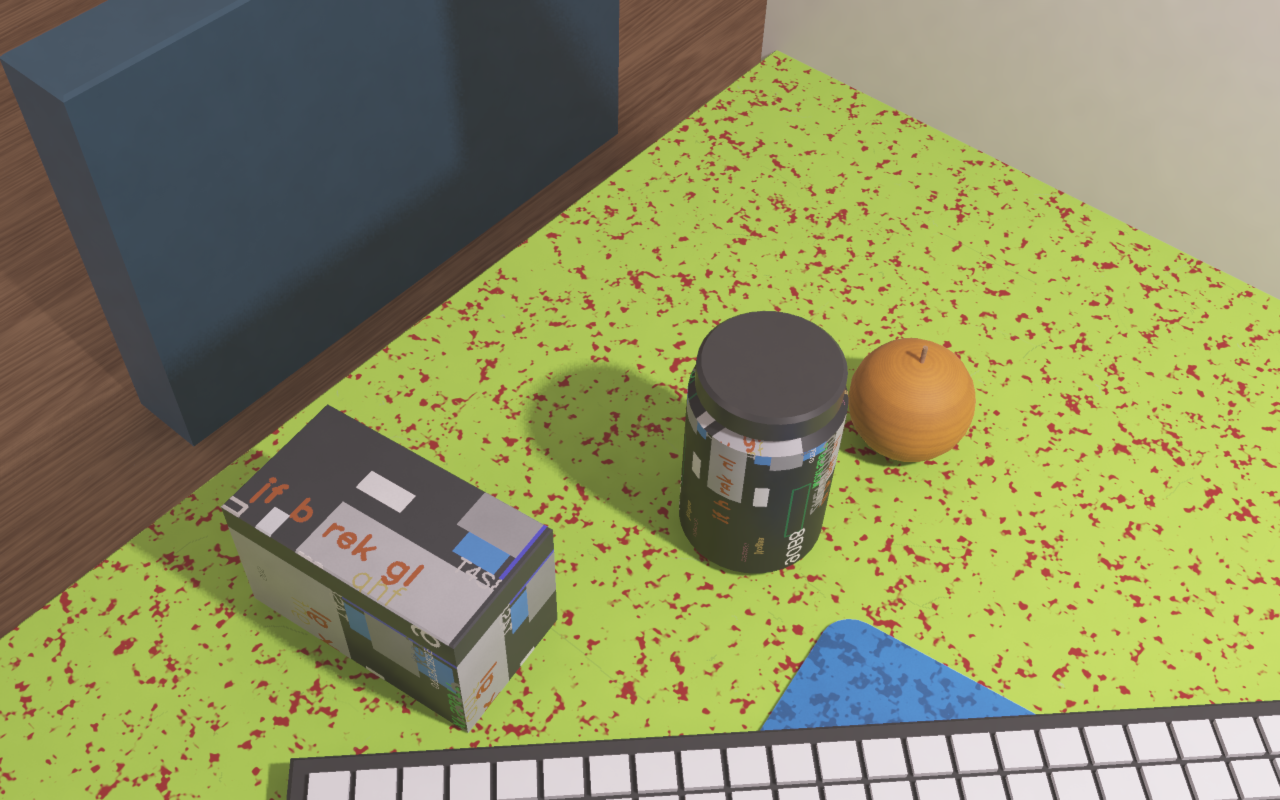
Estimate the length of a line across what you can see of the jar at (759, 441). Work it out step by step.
Actual size: about 6.6 cm
Edges: (685, 426), (836, 457)
Size in pixels = sqrt((836 - 685)^2 + (457 - 426)^2) = 154 px
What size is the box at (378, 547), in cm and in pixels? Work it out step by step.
Actual size: about 14.3 cm
Edges: (258, 471), (535, 647)
Size in pixels = sqrt((535 - 258)^2 + (647 - 471)^2) = 328 px
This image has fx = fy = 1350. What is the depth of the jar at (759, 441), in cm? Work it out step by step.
Depth = focal length * actual size / size in pixels = 1350 * 6.6 / 154 = 57.9 cm
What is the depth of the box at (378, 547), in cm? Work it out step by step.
Depth = focal length * actual size / size in pixels = 1350 * 14.3 / 328 = 58.9 cm
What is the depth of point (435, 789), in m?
0.55
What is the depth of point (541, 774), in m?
0.56
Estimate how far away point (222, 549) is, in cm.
64.2
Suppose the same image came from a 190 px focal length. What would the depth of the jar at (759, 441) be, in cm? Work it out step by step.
Depth = focal length * actual size / size in pixels = 190 * 6.6 / 154 = 8.1 cm
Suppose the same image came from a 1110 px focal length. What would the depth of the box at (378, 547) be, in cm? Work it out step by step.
Depth = focal length * actual size / size in pixels = 1110 * 14.3 / 328 = 48.4 cm
